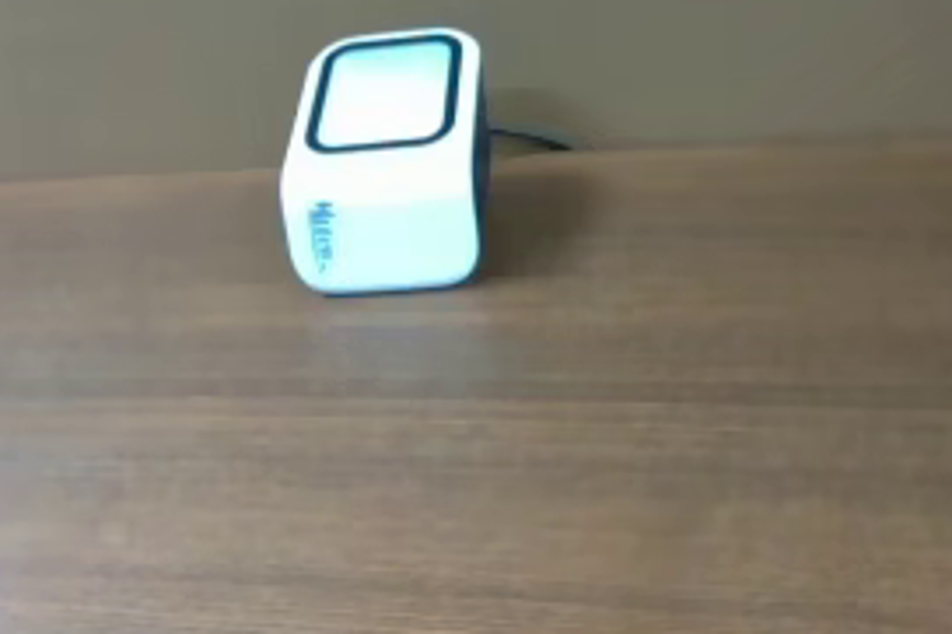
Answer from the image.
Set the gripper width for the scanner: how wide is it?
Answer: Approximately 3.7 inches.
